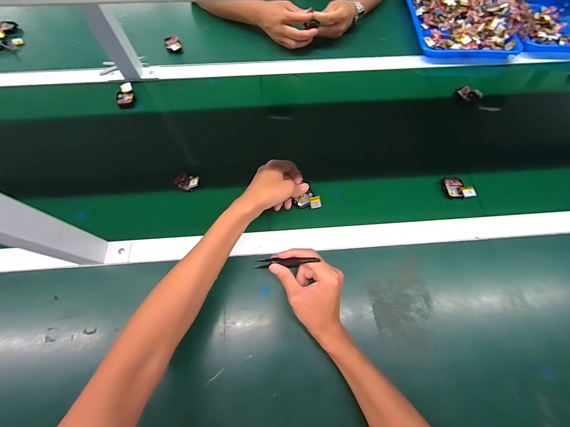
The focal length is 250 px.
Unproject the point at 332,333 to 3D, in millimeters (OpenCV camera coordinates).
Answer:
(66, 164, 347)

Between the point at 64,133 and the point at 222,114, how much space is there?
416 millimetres

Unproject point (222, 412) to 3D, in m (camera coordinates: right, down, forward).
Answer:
(-0.087, 0.278, 0.353)

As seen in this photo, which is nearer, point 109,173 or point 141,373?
point 141,373

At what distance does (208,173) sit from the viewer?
872 millimetres

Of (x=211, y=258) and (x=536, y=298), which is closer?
(x=211, y=258)

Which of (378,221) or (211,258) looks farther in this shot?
(378,221)

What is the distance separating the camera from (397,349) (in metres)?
0.390

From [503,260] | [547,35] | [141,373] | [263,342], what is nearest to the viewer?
[141,373]

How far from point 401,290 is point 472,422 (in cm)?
20.4

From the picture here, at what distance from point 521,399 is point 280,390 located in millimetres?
355

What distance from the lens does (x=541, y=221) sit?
21.27 inches

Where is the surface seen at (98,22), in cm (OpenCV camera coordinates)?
(-35.5, -36.3, 48.1)

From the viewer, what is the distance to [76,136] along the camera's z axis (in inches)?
20.52

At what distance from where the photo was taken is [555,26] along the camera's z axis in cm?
63.8

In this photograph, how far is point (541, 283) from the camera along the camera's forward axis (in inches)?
17.22

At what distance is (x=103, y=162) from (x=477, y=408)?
82.6cm

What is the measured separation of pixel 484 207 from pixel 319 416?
46.6 centimetres

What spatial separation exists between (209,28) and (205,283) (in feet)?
2.258

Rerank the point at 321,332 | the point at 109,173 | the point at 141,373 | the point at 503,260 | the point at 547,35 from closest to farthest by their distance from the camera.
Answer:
1. the point at 141,373
2. the point at 321,332
3. the point at 503,260
4. the point at 109,173
5. the point at 547,35

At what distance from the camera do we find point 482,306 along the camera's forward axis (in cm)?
41.4

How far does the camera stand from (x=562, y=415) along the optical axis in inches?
14.22

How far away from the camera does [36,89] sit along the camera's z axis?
57.8cm
